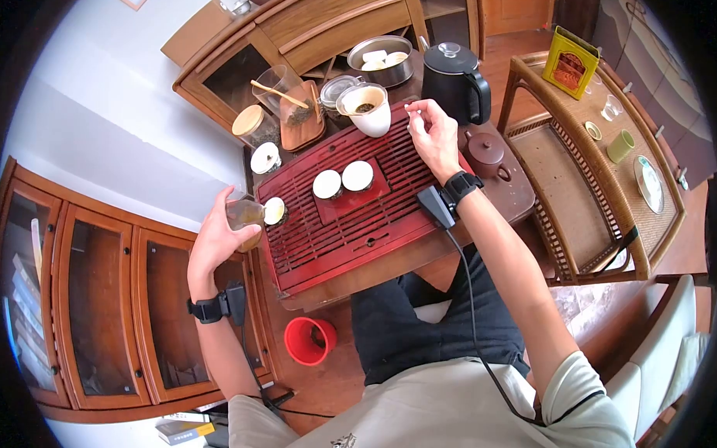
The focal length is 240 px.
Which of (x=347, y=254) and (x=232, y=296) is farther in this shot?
(x=347, y=254)

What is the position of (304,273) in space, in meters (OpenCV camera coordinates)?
(-0.100, 0.092, 0.430)

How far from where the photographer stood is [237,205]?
1.307ft

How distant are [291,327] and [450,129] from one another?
3.203 ft

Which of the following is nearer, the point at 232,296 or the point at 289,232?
the point at 232,296

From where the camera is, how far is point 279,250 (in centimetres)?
46.2

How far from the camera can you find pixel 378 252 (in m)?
0.394

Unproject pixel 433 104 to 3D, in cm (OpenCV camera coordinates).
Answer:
(10.9, -17.5, 30.6)

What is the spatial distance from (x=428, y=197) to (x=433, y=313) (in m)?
0.334

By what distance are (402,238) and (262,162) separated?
0.401 meters

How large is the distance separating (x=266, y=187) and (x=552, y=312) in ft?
1.912

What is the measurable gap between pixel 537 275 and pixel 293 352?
981mm

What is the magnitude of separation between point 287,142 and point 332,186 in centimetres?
26.2

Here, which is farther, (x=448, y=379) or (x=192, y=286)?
(x=448, y=379)

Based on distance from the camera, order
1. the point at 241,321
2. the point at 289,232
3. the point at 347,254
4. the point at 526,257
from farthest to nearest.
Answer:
the point at 289,232, the point at 347,254, the point at 241,321, the point at 526,257

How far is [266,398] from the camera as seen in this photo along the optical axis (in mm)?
942

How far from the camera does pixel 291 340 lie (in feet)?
3.076

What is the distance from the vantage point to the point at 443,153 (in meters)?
0.323

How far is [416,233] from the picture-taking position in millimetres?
381

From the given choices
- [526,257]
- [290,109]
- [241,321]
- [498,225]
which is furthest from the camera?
[290,109]

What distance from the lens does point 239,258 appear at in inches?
46.68

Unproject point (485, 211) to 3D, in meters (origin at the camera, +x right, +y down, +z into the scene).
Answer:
(0.179, -0.018, 0.304)

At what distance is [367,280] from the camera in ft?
1.449
